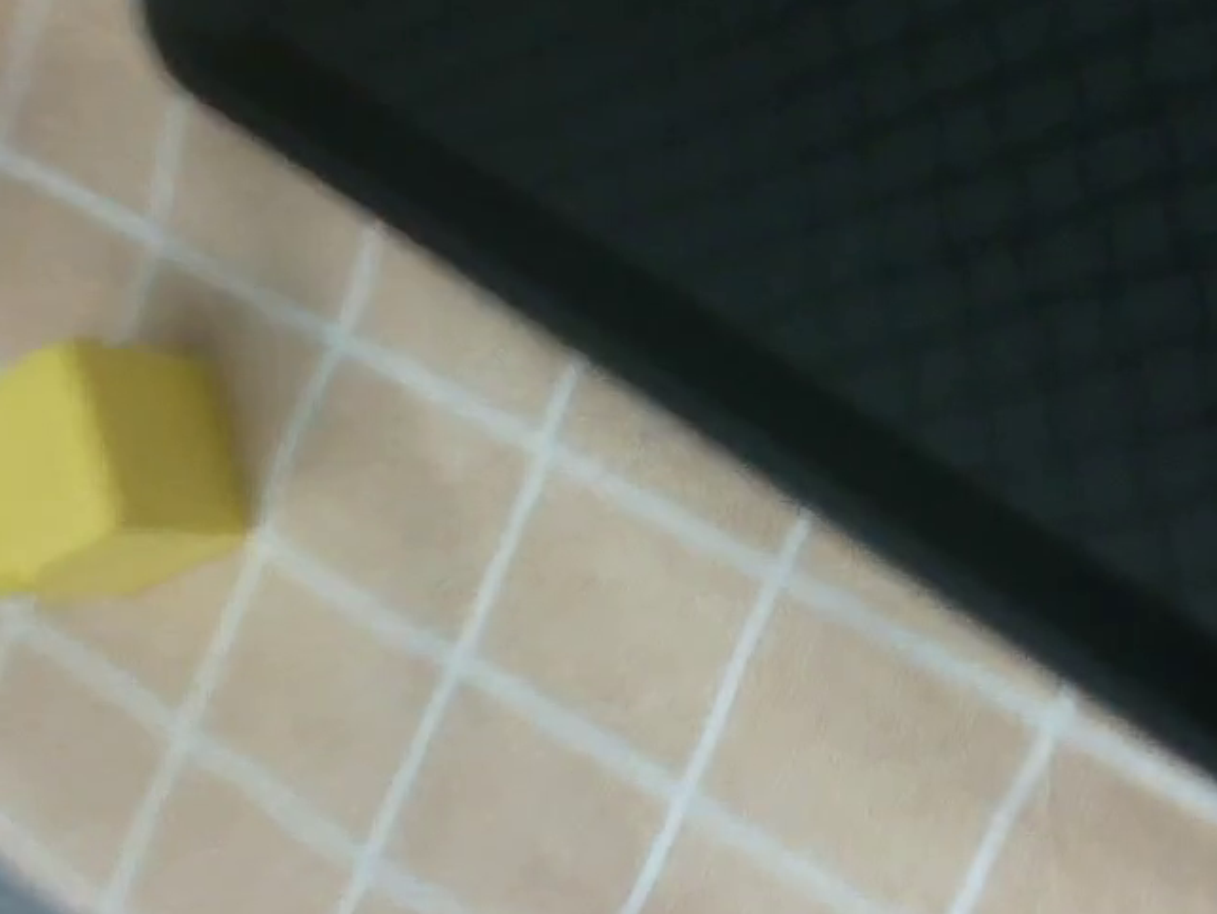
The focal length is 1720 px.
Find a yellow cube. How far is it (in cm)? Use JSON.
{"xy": [99, 497], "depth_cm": 29.8}
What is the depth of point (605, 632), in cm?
28.6
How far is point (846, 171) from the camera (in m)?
0.264
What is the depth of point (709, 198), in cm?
27.5
